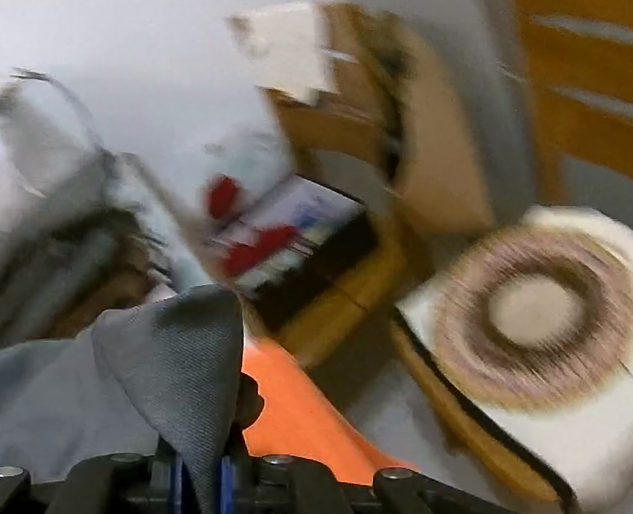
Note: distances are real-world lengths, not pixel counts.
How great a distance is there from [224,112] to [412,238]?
1.833 feet

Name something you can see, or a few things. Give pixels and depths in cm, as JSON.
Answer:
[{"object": "cardboard box", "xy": [405, 116], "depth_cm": 87.8}, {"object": "wooden chair", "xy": [632, 102], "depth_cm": 64.1}, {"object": "round-patterned cushion", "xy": [551, 322], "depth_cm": 78.2}]

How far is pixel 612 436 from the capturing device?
2.033 ft

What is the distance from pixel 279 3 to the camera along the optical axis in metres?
1.253

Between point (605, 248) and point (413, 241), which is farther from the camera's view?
point (413, 241)

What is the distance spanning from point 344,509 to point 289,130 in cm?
121.0

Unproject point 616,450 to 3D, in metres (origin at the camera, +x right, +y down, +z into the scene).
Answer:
(0.408, 0.235, 0.611)

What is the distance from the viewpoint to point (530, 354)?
2.495 ft

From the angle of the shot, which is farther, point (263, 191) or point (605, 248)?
point (263, 191)

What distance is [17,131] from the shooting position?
2.667 ft

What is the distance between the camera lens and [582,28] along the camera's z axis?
658 mm

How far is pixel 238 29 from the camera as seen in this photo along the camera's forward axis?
113.5cm

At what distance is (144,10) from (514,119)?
32.84 inches

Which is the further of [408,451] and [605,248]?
[408,451]

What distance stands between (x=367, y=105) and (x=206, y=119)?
0.492m

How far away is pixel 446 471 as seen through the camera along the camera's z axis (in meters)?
1.115

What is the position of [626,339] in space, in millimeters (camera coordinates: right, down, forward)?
(457, 105, 699)

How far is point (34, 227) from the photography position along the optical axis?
50.4 cm
